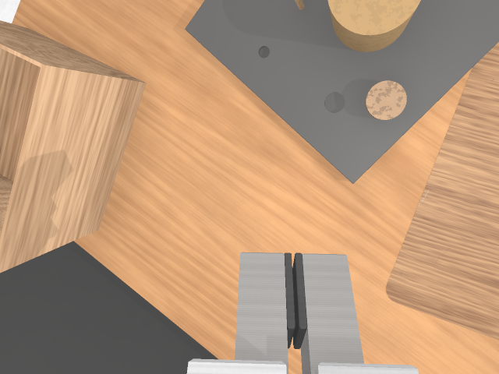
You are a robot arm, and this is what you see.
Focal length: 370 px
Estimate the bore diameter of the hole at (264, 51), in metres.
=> 0.009 meters
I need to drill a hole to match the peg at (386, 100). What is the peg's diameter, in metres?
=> 0.027 meters
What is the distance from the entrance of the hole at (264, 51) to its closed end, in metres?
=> 0.005 meters
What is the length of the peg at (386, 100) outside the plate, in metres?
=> 0.013 meters
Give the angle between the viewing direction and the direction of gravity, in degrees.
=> 19°
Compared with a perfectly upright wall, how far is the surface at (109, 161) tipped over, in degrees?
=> 0°
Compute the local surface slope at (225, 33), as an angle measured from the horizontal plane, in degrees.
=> 0°
